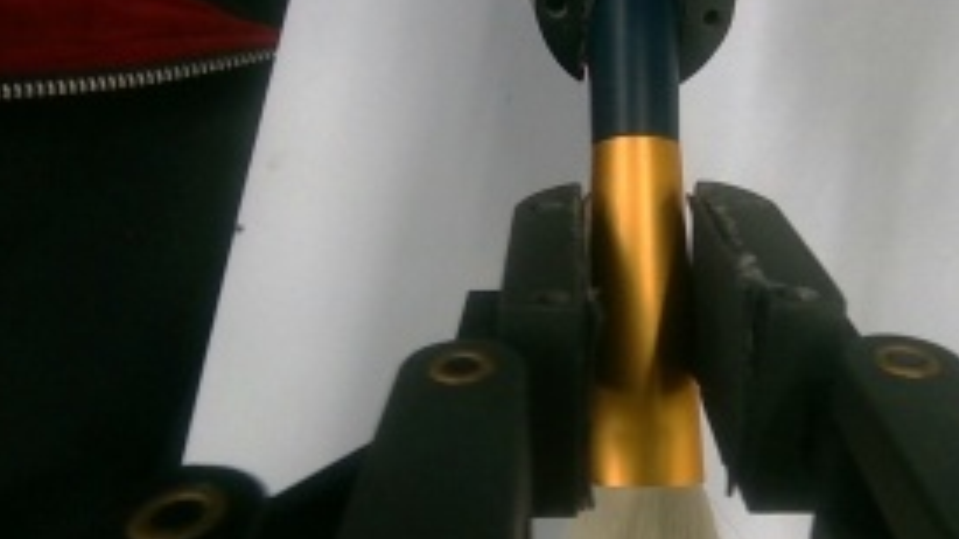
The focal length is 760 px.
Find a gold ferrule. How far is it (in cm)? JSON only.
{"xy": [642, 400], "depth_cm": 9.5}
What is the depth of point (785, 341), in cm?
7.6
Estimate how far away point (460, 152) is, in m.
0.20
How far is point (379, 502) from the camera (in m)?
0.06
